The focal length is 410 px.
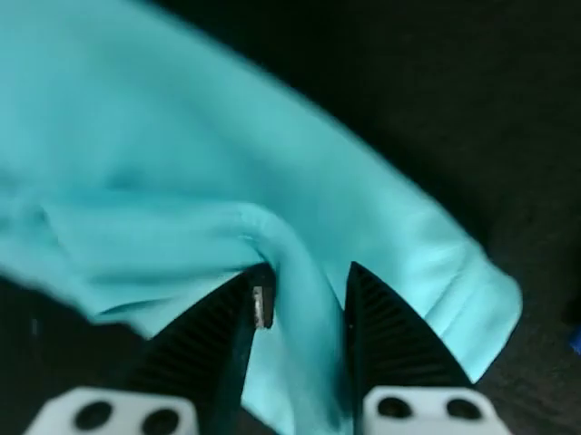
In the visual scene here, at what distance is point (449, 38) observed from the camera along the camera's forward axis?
13.5 centimetres

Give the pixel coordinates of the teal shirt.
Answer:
[182, 180]

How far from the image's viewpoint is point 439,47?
0.443ft

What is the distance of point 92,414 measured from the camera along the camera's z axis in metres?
0.07

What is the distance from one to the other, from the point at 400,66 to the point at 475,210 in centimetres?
6.0

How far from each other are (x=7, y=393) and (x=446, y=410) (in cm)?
20.3

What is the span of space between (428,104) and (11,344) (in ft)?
0.65

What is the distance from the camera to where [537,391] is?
0.18 m

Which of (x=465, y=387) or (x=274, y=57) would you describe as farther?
(x=274, y=57)

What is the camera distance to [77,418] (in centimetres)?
7.1

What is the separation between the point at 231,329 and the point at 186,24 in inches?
3.94

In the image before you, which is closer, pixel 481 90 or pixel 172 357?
pixel 172 357

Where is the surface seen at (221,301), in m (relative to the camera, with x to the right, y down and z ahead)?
(-0.022, 0.023, 0.110)

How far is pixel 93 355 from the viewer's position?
0.586 feet

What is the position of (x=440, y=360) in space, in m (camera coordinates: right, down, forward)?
(0.030, 0.031, 0.090)

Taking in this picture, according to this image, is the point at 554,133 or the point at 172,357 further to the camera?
the point at 554,133

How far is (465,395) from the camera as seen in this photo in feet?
0.26

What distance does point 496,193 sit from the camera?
15.1 centimetres
